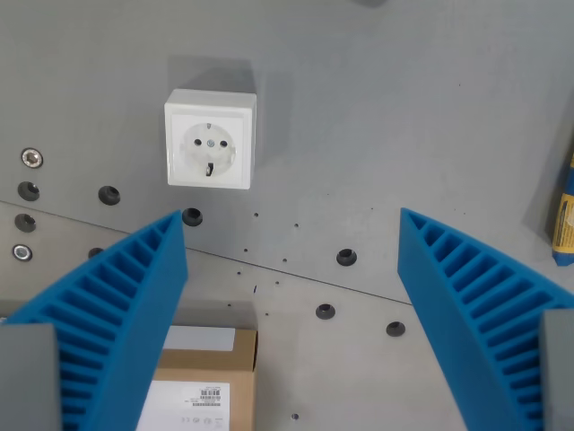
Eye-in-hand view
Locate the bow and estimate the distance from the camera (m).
Can't see any bow.
At which pixel can you see a socket, and how far away, in m?
x=212, y=140, 0.401 m
Between pixel x=526, y=31 and the tabletop located at x=386, y=126, what's the distance?
0.119 m.
